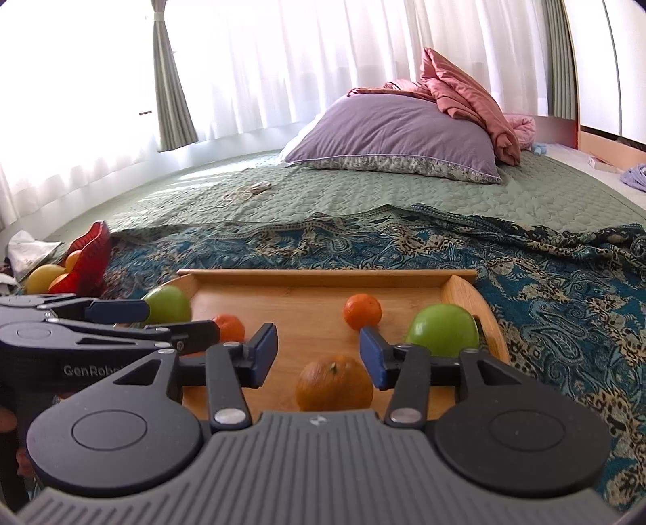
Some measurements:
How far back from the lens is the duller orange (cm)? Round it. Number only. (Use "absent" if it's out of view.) 17
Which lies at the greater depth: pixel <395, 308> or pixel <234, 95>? pixel <234, 95>
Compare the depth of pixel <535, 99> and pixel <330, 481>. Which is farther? pixel <535, 99>
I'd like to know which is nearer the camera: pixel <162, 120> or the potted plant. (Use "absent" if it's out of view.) absent
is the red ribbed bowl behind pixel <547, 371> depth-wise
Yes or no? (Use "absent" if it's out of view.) Yes
